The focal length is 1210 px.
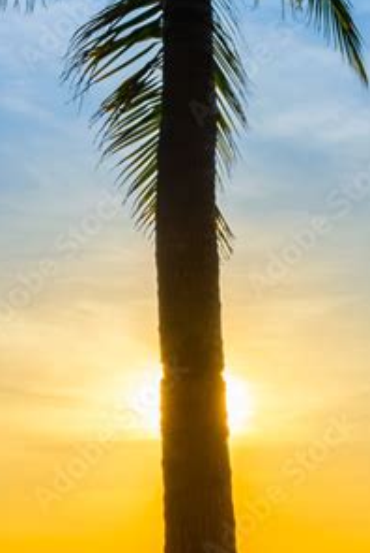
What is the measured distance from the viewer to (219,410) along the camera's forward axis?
25.4 feet

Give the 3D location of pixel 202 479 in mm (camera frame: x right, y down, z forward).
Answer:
(111, 1275, 7653)

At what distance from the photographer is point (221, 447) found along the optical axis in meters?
7.73

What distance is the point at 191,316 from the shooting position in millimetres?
7793

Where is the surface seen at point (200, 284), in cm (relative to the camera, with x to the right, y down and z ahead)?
(10, 5, 784)

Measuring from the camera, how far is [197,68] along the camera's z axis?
8210 millimetres

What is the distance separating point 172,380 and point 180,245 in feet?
2.86

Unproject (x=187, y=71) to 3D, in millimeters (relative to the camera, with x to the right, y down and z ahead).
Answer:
(18, -1382, 8194)

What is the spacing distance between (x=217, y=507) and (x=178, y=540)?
1.08 ft

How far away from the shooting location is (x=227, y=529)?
7681 millimetres

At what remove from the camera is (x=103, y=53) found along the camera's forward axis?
1020cm

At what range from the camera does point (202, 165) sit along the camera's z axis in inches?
317

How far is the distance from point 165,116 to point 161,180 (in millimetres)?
443

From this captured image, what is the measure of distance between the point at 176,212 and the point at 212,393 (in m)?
1.20

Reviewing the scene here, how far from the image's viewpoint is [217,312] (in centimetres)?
791

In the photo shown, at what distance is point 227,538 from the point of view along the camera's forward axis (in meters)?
7.70

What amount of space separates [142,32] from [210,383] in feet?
11.9

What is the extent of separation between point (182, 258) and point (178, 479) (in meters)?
1.41
